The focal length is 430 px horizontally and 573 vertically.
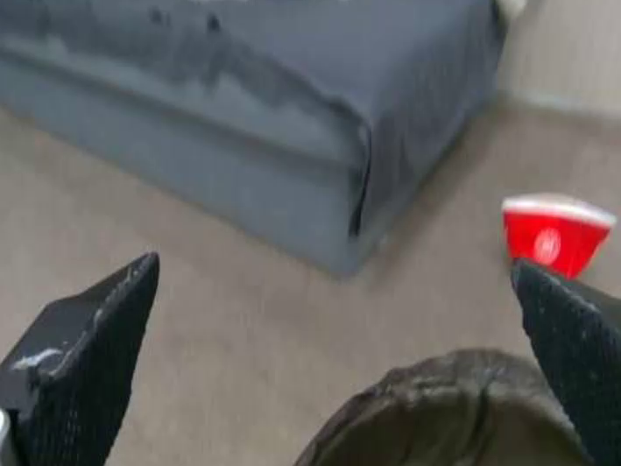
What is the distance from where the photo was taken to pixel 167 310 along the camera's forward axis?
69.2cm

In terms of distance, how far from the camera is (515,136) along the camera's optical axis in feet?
3.47

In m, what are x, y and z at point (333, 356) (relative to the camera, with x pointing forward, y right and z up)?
(0.626, 0.033, -0.136)

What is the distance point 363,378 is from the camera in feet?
1.97

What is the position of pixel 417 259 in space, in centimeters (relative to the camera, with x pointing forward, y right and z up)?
(76.9, 18.7, -3.7)

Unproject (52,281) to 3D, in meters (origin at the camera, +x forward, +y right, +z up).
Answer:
(0.746, -0.466, -0.066)

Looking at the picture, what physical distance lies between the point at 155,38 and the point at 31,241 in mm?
405

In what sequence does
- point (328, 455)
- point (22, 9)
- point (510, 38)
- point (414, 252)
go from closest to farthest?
point (328, 455) → point (414, 252) → point (22, 9) → point (510, 38)

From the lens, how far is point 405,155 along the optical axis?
0.66m

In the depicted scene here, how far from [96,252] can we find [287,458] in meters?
0.51

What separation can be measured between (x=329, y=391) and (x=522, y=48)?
2.989 ft

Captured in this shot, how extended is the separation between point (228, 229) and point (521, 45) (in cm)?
83.5

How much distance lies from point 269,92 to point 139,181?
18.77 inches

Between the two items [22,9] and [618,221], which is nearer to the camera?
[618,221]

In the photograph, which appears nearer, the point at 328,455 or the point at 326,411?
the point at 328,455

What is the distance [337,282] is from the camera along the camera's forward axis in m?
0.73

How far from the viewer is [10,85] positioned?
1.22 metres

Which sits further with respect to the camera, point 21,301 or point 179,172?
point 179,172

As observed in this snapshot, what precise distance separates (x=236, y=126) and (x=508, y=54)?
0.81 m

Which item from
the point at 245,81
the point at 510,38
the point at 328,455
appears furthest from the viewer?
the point at 510,38

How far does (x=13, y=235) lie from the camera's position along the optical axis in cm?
84.9

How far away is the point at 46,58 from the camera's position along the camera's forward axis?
0.98 metres

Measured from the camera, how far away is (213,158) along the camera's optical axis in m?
0.79
